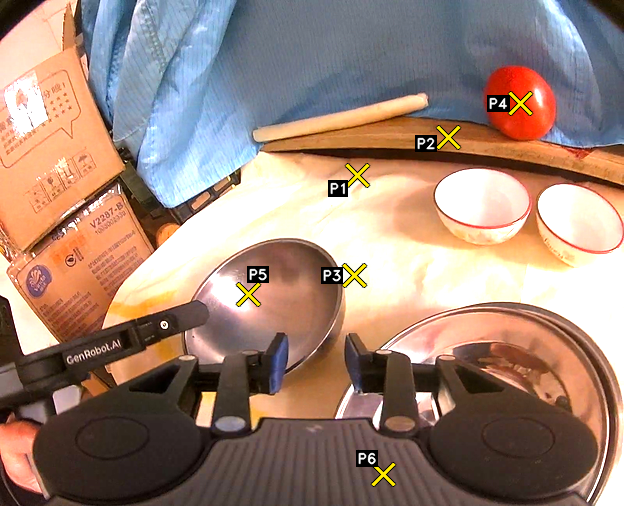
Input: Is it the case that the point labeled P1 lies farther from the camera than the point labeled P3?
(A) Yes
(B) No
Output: (A)
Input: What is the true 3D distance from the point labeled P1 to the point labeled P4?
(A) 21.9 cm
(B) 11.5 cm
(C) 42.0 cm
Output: (A)
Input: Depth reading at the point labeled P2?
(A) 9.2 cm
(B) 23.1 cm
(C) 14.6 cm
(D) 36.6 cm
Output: (B)
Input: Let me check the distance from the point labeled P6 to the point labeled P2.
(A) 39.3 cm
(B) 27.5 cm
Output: (B)
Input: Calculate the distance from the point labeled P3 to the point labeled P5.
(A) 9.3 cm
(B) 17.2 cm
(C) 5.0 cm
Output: (A)
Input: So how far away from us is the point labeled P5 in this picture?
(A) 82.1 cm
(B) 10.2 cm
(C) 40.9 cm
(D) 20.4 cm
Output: (D)
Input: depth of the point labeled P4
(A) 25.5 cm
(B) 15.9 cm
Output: (B)
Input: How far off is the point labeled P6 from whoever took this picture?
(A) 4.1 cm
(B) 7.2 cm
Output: (A)
